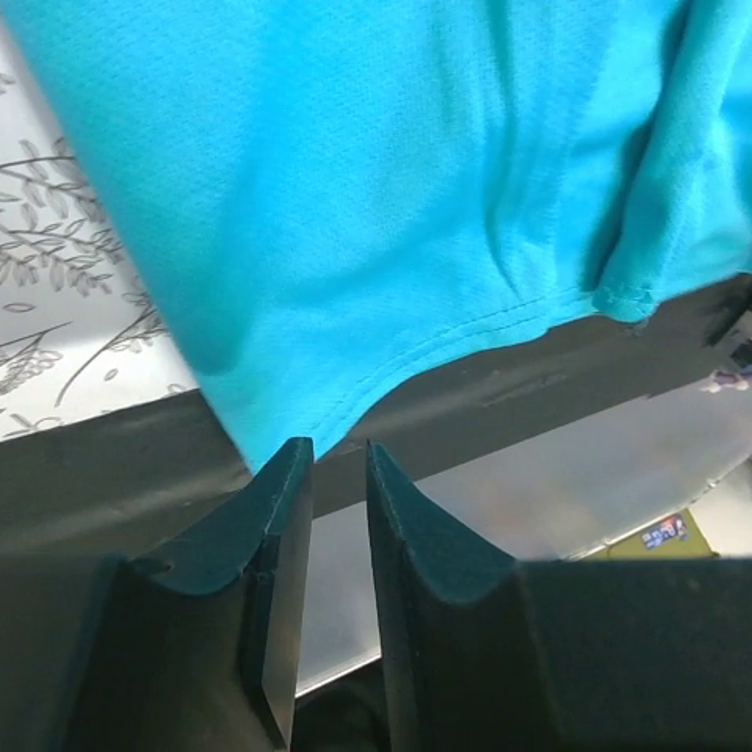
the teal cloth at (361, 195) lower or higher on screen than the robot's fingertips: Higher.
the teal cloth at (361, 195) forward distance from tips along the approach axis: 2 in.
